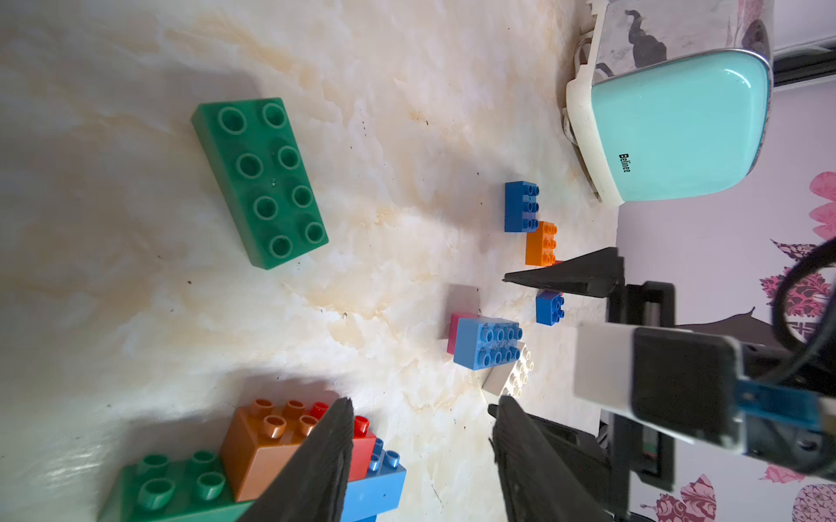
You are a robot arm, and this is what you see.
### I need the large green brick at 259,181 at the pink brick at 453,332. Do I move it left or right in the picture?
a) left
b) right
b

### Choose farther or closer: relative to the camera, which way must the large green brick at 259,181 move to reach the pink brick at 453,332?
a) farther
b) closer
a

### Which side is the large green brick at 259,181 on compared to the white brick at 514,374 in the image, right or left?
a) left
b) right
a

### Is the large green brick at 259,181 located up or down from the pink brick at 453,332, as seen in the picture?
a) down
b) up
b

